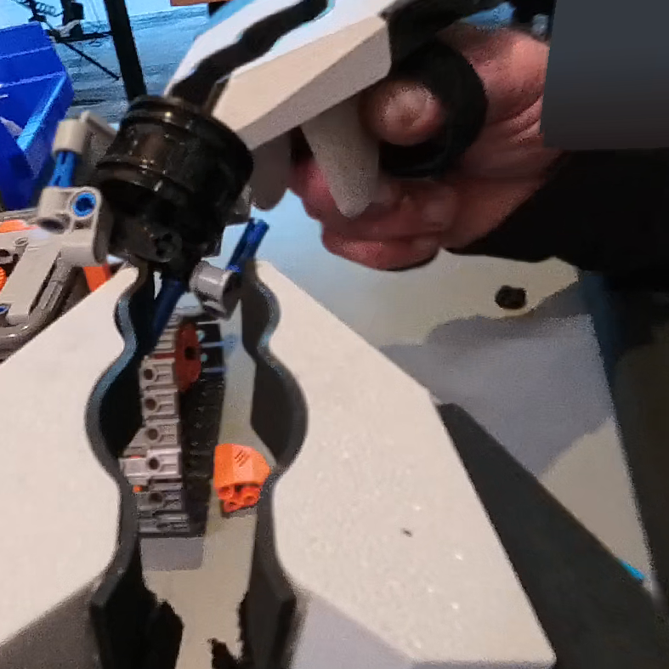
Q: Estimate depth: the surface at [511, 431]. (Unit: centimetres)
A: 32.9
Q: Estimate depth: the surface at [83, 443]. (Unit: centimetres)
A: 8.2
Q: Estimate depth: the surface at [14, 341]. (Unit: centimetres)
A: 21.4
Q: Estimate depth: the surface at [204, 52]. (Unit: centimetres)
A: 19.6
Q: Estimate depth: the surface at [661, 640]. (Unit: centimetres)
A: 7.2
